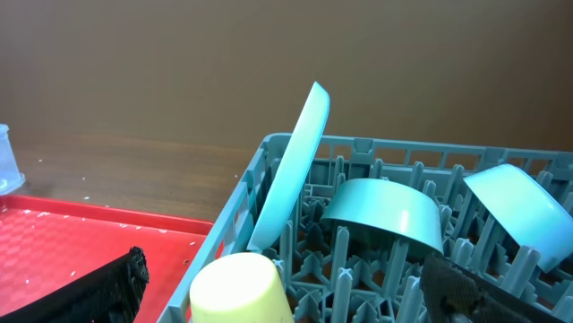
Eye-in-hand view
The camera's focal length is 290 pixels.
Prompt: Robot, how far forward along the gripper's pointing direction is the red tray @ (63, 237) from your fingertips? Roughly is fine.
Response: 0.23 meters from the fingertips.

Prompt: In this wrist-cam shot, is the red tray right of the fingers?
Response: No.

